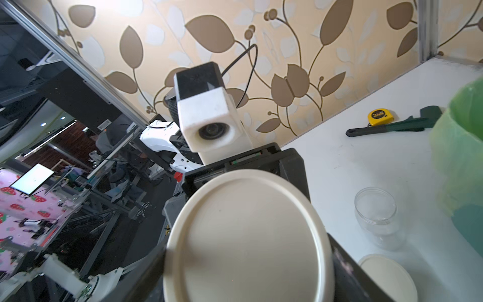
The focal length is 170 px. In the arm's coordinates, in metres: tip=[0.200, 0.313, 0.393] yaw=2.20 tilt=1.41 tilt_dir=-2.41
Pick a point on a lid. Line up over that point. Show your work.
Lid: at (385, 271)
Spot straight below the gripper: (246, 244)
Offset right in the image ≈ 0.069 m
Offset up in the image ≈ 0.064 m, after correcting for the viewing angle (in raw pixels, the point is below the landing spot)
Image right, in the arm's axes = (cos(yaw), sin(yaw)) = (cos(2.20), sin(2.20)) = (-0.589, 0.808)
Image up, in the arm's axes = (-sin(yaw), cos(yaw)) = (-0.808, -0.589)
Move = offset right × image right + offset up × image up = 0.069 × (-0.589, 0.808) + 0.064 × (-0.808, -0.589) = (-0.092, 0.018) m
Target = tip + move = (0.200, 0.313) + (-0.092, 0.018) = (0.108, 0.331) m
Length of the move = √((-0.092)² + 0.018²) = 0.094 m
Lined up before the move (within 0.02 m)? 0.094 ≥ 0.02, so no
